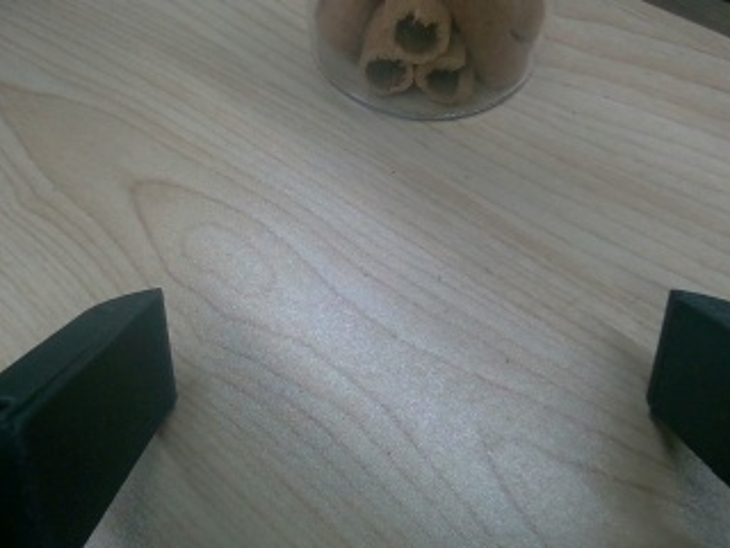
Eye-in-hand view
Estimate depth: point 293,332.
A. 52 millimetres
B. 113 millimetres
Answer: B.
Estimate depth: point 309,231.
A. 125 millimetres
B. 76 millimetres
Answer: A.
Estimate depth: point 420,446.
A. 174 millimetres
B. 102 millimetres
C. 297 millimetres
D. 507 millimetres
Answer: B.
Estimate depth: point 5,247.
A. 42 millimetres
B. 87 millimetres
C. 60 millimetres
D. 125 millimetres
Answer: D.
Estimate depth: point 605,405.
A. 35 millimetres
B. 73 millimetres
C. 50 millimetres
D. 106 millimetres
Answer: D.
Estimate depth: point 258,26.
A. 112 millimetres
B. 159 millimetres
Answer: B.
